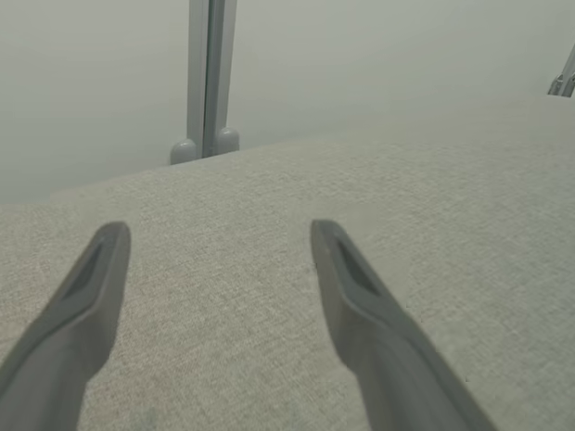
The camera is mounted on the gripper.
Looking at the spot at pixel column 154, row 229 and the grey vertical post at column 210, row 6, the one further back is the grey vertical post at column 210, row 6.
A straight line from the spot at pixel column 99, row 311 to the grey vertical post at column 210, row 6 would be 22 in long.
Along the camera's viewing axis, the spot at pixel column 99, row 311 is 3 in out.
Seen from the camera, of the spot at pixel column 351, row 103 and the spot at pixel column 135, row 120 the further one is the spot at pixel column 351, row 103.
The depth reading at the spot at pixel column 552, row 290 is 9 in.
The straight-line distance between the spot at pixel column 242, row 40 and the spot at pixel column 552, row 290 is 20 in.
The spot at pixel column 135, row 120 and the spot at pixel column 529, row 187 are 17 in apart.
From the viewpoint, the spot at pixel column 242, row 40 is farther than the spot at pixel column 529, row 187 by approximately 11 in.
